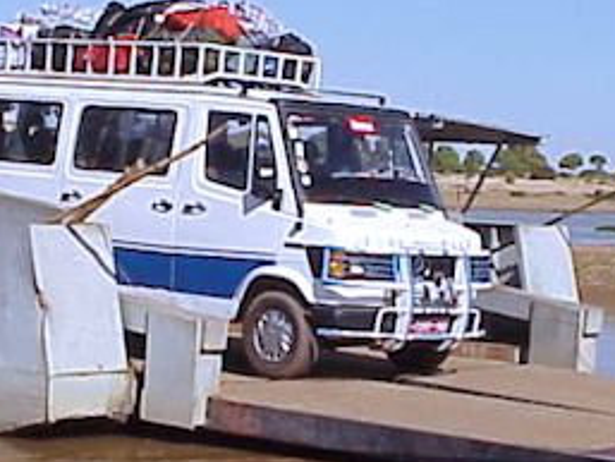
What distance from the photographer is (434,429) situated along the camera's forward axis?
40.1 feet

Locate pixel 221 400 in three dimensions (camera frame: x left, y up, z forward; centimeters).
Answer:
(54, -105, 1312)

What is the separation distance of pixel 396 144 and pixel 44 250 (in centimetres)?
309

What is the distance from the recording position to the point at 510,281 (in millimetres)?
16631

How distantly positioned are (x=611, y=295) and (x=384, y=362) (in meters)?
19.0

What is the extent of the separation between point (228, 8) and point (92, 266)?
137 inches

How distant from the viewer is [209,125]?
14548 millimetres

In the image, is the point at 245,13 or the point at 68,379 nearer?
the point at 68,379

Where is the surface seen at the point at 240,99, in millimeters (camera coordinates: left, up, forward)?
(461, 907, 14505)

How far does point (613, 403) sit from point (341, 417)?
7.41 ft

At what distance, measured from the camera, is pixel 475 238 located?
14.9 meters

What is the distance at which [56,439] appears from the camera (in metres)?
13.5

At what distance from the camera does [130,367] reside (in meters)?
13.5

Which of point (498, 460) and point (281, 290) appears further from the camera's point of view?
point (281, 290)

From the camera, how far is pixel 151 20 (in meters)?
16.0

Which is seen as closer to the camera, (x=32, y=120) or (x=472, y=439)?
(x=472, y=439)

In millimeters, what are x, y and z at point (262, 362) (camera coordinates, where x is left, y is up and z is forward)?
(309, -893, 14343)

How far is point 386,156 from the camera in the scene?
588 inches

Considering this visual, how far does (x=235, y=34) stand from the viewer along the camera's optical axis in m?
15.9

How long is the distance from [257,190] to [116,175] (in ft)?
3.84

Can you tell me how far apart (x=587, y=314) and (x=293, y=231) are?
120 inches
